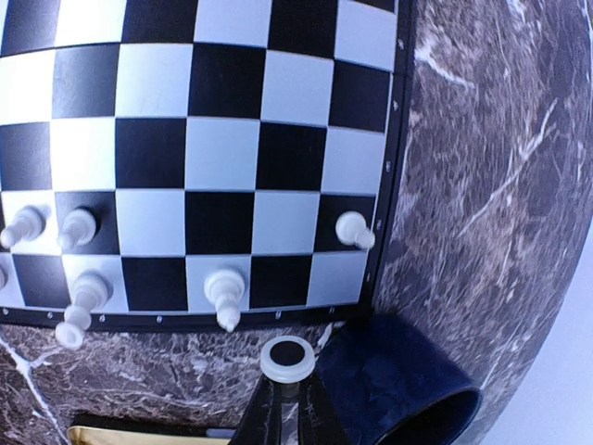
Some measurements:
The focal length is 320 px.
The straight-line distance between the black-and-grey checkered board at [217, 127] and the blue mug at [396, 389] is 153 mm.
From the image, the width of the small white pawn at [353, 231] is estimated at 16 mm.
